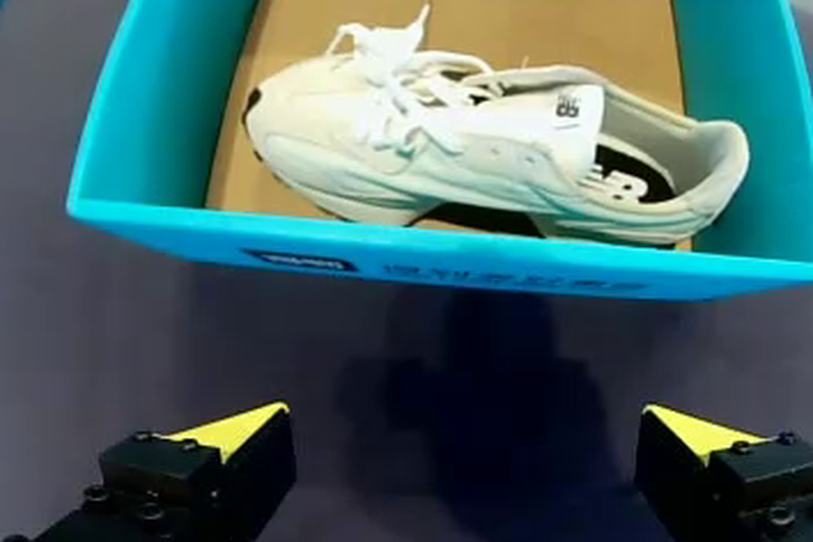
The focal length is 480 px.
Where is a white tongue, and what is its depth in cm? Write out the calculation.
Position in the image: (561, 120)
Opposite edges: (478, 132), (598, 132)
Apparent size = 598 - 478 = 120 px
True size ~ 5.5 cm
Distance = focal length * true size / apparent size = 480 * 5.5 / 120 = 22.0 cm
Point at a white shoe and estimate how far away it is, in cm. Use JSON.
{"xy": [382, 132], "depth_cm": 23.5}
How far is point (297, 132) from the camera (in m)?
0.254
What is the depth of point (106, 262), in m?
0.293
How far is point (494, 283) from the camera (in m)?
0.282
